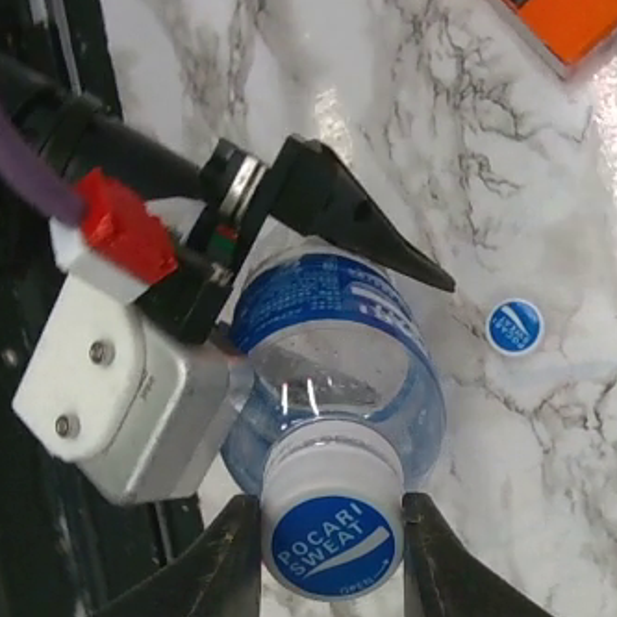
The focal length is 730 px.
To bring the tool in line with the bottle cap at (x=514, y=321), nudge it right.
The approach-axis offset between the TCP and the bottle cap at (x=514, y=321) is eighteen centimetres.
